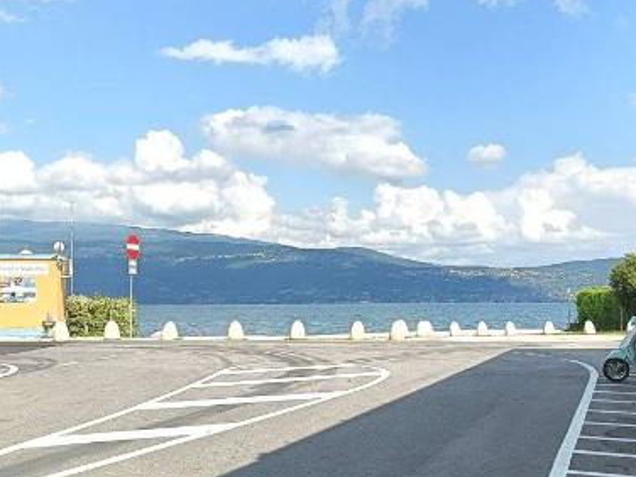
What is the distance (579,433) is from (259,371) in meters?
10.3

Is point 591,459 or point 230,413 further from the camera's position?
point 230,413

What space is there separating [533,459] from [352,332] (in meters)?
27.5

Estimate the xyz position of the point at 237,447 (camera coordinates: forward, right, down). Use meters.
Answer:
(9.46, -0.89, 2.32)

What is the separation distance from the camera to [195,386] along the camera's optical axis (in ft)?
53.7

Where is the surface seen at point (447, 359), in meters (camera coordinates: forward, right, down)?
(23.01, 3.48, 3.25)

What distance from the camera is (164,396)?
1466 centimetres

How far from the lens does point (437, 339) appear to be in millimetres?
35968

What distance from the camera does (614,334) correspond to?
39.7 metres

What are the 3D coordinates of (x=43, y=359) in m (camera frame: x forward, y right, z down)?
(23.46, -7.51, 3.31)

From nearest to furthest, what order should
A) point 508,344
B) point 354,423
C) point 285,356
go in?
point 354,423 → point 285,356 → point 508,344

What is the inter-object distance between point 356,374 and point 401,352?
7.84 meters

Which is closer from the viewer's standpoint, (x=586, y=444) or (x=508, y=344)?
(x=586, y=444)

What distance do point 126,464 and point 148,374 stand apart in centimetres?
1055

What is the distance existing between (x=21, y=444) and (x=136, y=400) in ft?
14.4

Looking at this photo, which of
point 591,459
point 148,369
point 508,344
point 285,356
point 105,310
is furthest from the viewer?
point 105,310

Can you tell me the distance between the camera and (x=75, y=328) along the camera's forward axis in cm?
4238

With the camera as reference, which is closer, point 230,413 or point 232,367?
point 230,413

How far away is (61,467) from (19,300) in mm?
34163

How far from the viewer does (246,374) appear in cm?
1886

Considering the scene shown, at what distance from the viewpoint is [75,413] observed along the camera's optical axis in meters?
12.5

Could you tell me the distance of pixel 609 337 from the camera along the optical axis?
1403 inches

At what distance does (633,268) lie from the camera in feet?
144
